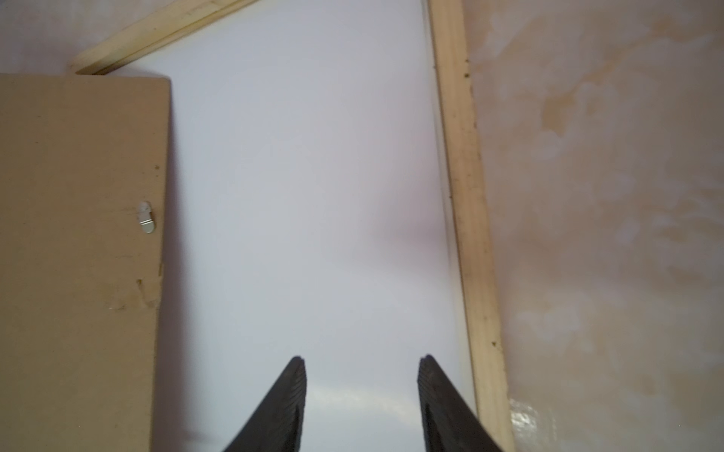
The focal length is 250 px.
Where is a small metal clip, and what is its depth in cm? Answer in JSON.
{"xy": [147, 223], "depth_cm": 19.3}
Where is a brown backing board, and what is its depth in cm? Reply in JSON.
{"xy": [84, 129], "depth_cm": 20.1}
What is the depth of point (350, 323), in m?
0.17
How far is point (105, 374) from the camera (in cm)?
17.6
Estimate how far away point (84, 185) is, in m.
0.19
